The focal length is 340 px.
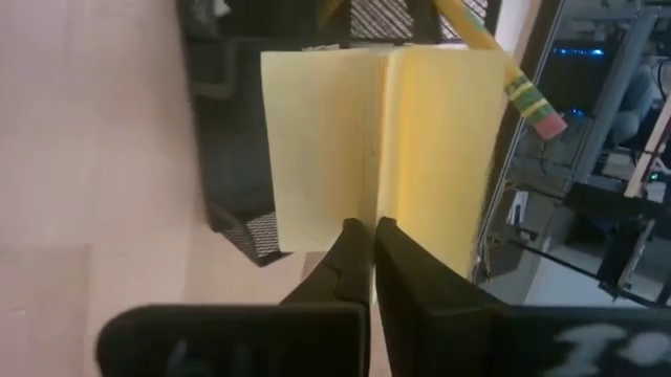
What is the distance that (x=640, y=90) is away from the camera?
2565 millimetres

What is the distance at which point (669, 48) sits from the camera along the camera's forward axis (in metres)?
2.503

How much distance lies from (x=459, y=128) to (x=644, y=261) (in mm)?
3290

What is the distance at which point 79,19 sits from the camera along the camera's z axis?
0.428ft

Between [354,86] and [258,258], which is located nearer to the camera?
[354,86]

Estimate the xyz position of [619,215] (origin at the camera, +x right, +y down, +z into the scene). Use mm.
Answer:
(2294, 223, 2695)

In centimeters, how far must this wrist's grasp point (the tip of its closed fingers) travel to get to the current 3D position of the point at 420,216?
2.9

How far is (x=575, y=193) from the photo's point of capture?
2.991 m

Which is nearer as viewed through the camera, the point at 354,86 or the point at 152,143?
the point at 354,86

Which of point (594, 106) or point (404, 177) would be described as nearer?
point (404, 177)

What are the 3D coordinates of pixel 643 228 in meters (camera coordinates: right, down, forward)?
(2.244, 0.300, 2.432)

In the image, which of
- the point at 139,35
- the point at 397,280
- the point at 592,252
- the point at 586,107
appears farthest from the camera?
the point at 592,252

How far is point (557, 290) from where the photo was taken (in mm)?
3749

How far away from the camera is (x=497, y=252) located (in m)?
3.640

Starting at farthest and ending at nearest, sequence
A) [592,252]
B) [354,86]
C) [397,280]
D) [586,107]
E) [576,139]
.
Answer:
[592,252]
[576,139]
[586,107]
[354,86]
[397,280]

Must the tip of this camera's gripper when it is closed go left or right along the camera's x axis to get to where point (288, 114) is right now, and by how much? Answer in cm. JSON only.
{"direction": "left", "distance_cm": 2.5}

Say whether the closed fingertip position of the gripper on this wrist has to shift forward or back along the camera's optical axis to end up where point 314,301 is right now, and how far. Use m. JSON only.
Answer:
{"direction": "back", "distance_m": 0.050}

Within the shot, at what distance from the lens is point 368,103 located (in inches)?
4.14

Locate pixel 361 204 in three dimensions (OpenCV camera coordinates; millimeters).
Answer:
(9, 6, 113)

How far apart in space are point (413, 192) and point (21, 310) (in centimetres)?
17.5

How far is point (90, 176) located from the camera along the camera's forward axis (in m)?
0.149

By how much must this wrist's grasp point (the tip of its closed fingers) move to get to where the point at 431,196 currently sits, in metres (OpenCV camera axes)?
(0.026, -0.015, 0.017)

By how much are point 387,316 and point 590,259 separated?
4.277 metres

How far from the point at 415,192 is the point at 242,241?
98mm

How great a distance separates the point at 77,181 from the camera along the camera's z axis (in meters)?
0.146

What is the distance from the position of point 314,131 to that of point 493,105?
62 mm
